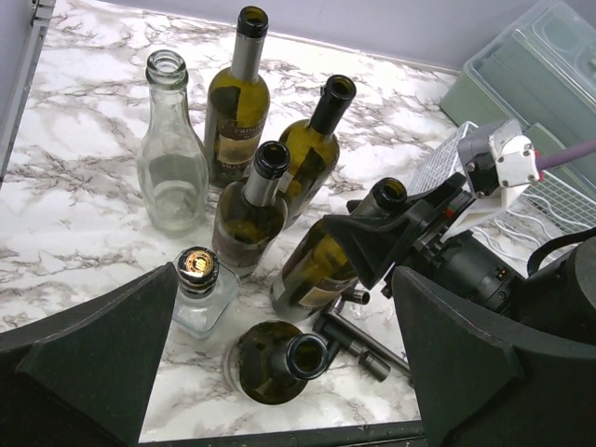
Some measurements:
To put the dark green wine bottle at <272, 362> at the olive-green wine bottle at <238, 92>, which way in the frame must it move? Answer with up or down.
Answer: up
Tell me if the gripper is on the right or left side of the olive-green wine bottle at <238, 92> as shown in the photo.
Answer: right
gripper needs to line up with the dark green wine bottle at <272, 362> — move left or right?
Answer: left
